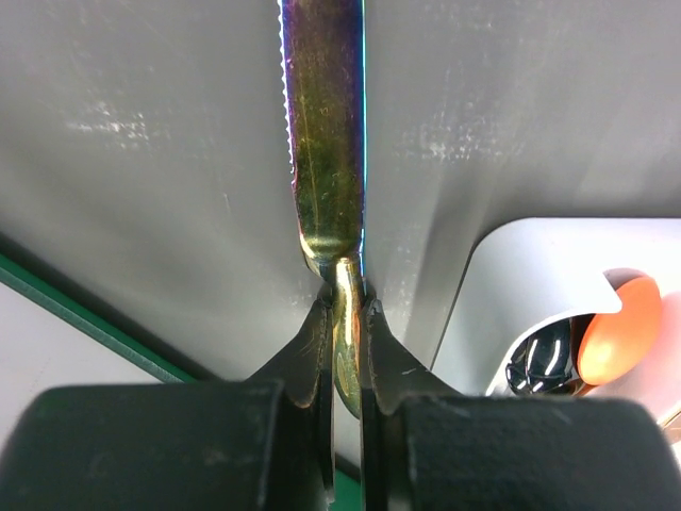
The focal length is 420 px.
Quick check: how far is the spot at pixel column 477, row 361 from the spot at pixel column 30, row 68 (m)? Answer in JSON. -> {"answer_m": 0.139}
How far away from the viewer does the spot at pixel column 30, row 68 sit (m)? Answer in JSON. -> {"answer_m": 0.091}
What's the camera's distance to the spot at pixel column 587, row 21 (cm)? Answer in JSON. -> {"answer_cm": 9.1}
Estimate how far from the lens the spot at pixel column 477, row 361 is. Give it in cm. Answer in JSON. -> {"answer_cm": 13.0}
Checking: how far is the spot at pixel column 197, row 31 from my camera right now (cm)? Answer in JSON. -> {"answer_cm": 8.8}
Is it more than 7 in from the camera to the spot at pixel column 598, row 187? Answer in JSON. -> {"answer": false}
